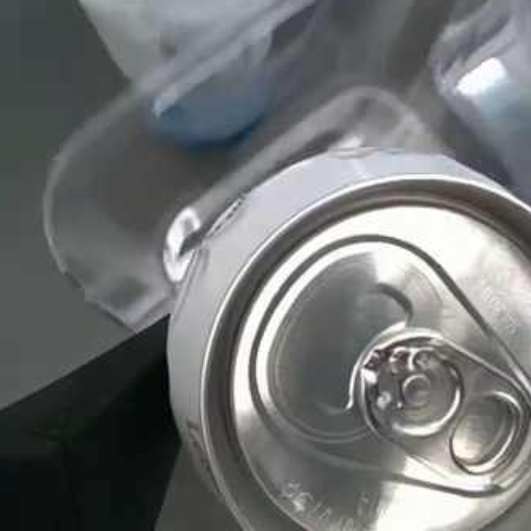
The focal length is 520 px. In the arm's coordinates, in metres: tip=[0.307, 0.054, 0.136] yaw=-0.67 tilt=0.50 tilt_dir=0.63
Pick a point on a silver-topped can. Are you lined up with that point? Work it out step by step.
Silver-topped can: at (391, 344)
Going straight down, the gripper lands at: (354, 339)
Gap right in the picture ≈ -0.004 m
Gap up in the picture ≈ 0.000 m
Picture right, in the arm's axes = (cos(yaw), sin(yaw)) = (cos(-0.67), sin(-0.67)) = (0.784, -0.621)
Picture up, in the arm's axes = (-sin(yaw), cos(yaw)) = (0.621, 0.784)
Move = gap right * picture right + gap up * picture up = -0.004 * (0.784, -0.621) + 0.000 * (0.621, 0.784) = (-0.003, 0.002) m
Goal = tip + move = (0.307, 0.054) + (-0.003, 0.002) = (0.304, 0.056) m
Distance to move = sqrt((-0.003)^2 + 0.002^2) = 0.004 m
Lined up (within 0.02 m)? 0.004 < 0.02, so yes
